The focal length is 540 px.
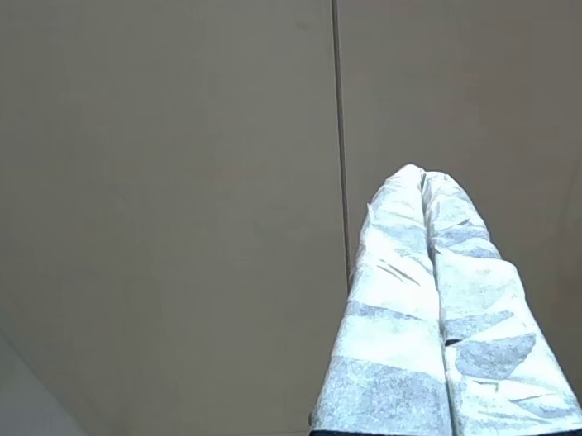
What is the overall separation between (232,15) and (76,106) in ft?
0.77

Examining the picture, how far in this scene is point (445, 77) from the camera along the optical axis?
0.62 meters

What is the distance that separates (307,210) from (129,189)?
246 millimetres

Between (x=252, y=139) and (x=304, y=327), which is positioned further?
(x=304, y=327)

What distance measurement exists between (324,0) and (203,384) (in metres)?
0.85

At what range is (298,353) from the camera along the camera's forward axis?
1.06m

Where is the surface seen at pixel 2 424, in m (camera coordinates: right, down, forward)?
(-0.550, 0.401, 1.125)

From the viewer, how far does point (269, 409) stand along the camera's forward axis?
123.0 cm

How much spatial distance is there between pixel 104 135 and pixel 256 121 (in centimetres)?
19.3

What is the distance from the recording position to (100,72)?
654 mm

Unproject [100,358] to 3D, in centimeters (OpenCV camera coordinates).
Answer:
(-36.4, 27.6, 111.0)

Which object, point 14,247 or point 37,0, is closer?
point 37,0

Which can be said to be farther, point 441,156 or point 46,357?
point 46,357

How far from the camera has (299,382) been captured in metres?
1.14

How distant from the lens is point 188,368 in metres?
1.12

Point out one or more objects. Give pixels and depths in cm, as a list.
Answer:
- cabinet doors (93,163): 75.4 cm

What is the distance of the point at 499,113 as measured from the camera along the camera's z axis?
655mm

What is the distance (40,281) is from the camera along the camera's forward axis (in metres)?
0.94
